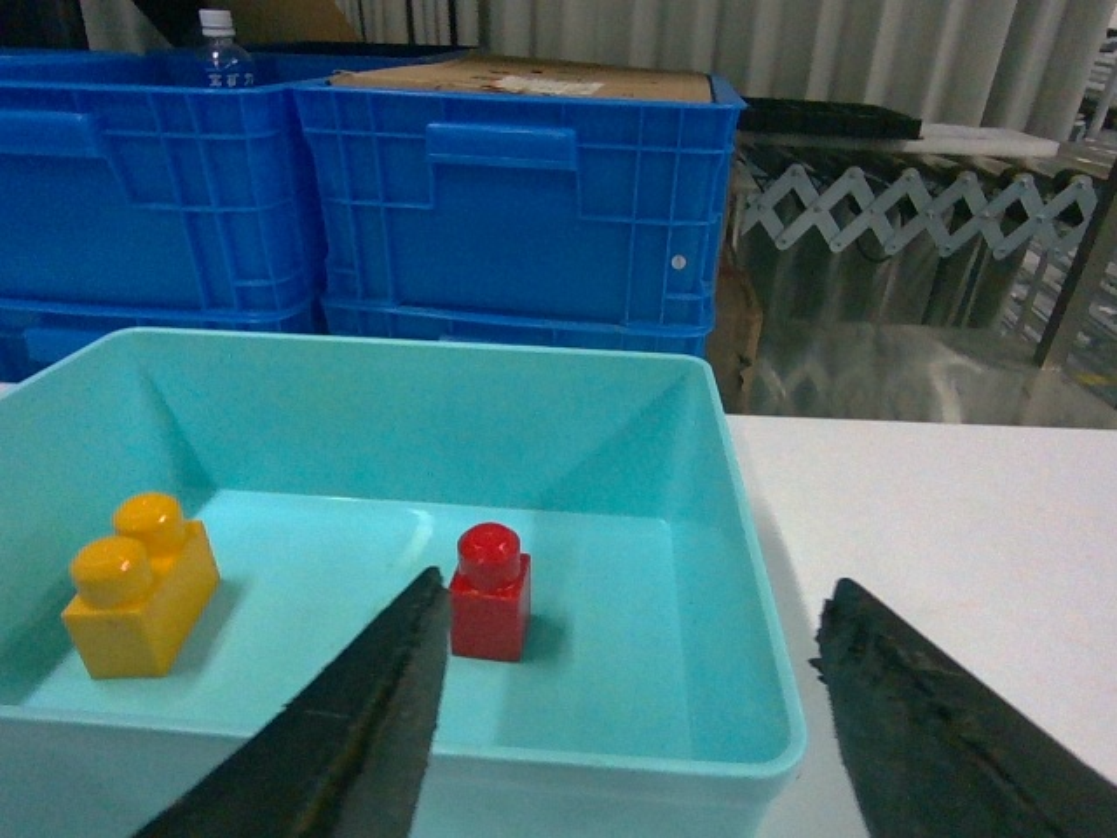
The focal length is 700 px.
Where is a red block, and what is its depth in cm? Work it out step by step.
Position in the image: (493, 594)
Opposite edges: (490, 522), (490, 659)
Size in pixels = 659 - 522 = 137 px
Physical size ≈ 6.0 cm
Depth = focal length × physical size / size in pixels = 700 × 6.0 / 137 = 30.7 cm
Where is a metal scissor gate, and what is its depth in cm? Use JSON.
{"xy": [910, 217], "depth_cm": 126.7}
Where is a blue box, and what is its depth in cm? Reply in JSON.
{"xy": [746, 528], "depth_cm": 23.3}
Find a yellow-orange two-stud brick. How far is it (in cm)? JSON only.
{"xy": [137, 587], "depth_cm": 27.4}
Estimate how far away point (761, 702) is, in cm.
19.0
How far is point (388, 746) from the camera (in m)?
0.077
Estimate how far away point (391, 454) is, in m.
0.394
